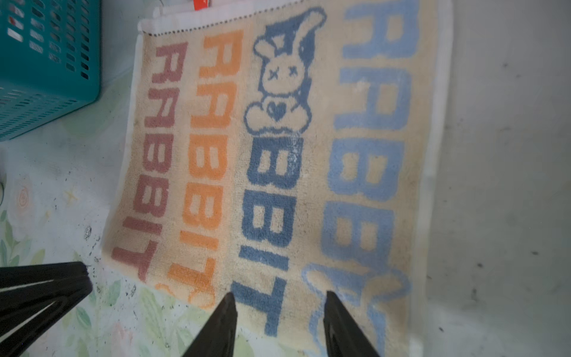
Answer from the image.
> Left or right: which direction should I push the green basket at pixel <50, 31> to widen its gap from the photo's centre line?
left
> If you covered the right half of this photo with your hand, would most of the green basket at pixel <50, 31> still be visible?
yes
